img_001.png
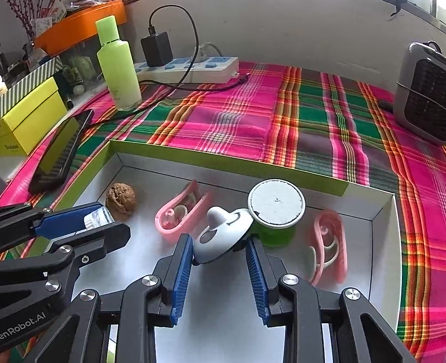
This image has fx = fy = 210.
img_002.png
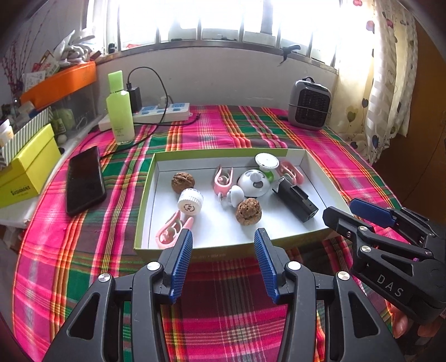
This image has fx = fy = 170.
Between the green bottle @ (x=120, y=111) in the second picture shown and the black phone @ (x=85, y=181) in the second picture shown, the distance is 14.7 cm.
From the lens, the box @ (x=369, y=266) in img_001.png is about 11.2 cm away.
